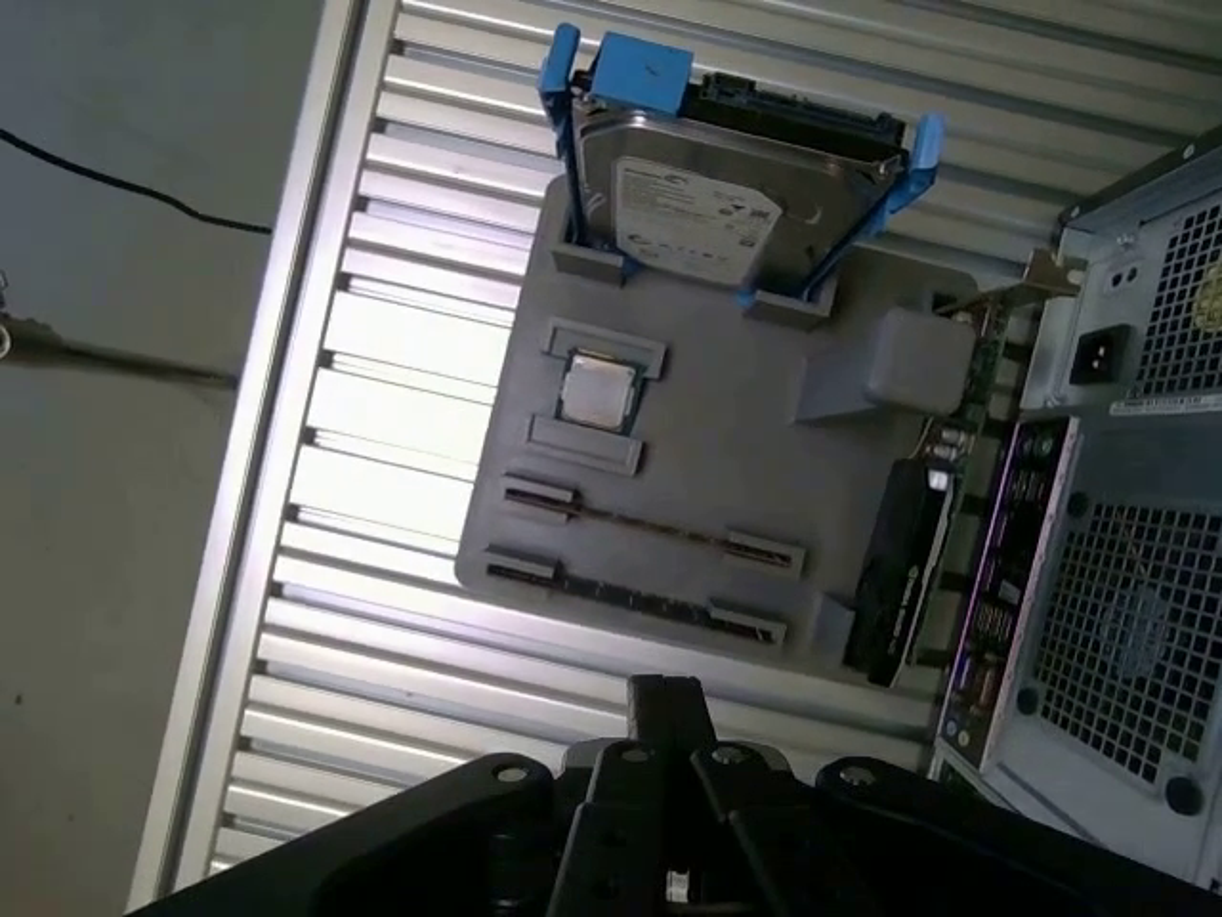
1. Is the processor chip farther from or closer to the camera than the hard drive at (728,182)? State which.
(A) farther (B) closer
A
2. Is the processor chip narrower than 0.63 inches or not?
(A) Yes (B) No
B
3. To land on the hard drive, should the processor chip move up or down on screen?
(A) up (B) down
A
